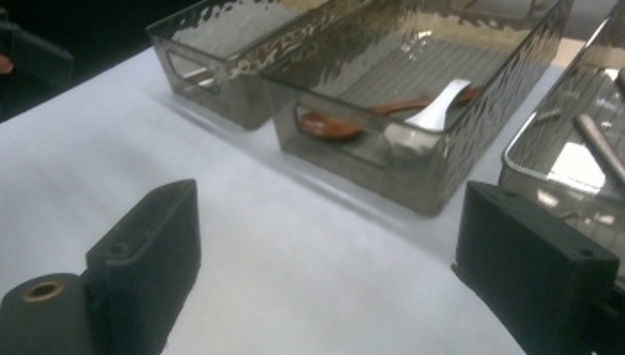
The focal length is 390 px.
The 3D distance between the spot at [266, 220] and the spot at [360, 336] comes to 4 inches.
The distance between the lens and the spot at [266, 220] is 12 inches.
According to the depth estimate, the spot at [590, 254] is 3 inches from the camera.
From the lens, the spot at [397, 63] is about 17 inches away.
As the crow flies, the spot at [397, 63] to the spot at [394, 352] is 12 inches.
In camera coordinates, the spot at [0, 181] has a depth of 15 inches.
